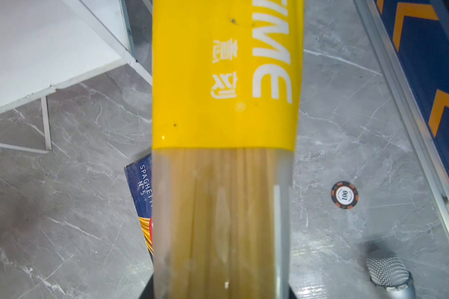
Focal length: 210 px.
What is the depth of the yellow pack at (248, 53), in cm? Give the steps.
Real size: about 5.6 cm
Edge pixels: (153, 52), (302, 54)
Size in the image = sqrt((302 - 153)^2 + (54 - 52)^2) = 149 px
Distance from the camera = focal length * real size / size in the image = 210 * 5.6 / 149 = 7.9 cm
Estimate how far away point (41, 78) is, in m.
0.274
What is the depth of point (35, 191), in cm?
43.2
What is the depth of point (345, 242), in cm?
33.5
